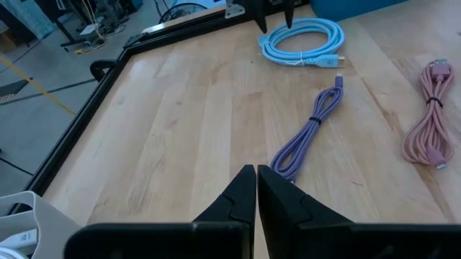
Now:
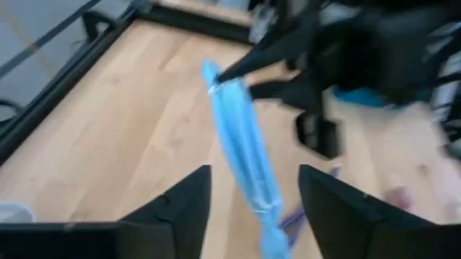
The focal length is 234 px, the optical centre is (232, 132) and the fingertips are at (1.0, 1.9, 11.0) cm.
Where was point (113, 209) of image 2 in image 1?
[125, 193]
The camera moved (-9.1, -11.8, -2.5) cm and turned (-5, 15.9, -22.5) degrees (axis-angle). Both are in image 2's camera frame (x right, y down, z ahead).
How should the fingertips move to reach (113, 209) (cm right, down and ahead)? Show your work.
In image 1: (125, 193)
Lens distortion: small
Without the rotation = (125, 193) rotated by (5, -15.9, 22.5) degrees = (20, 114)
Disparity in y = 114 − 209 = -95 px
Pixels from centre = 114 − 132 = -18 px
Depth = (focal length × move down − pixels from centre × move ahead) ÷ disparity = (234 × (-11.8) − (-18) × (-2.5)) ÷ (-95) = (-2761.2 − 45) ÷ (-95) = -2806.2 ÷ (-95) = 29.5 cm
Right of the camera ≈ -15.1 cm
Down from the camera ≈ 9.9 cm
From the fingertips = (right, down, depth) − fingertips = (-15.1, 9.9, 29.5) − (1.0, 1.9, 11.0) = (-16.1, 8.0, 18.5) cm
Would the fingertips close on that exact spot? no
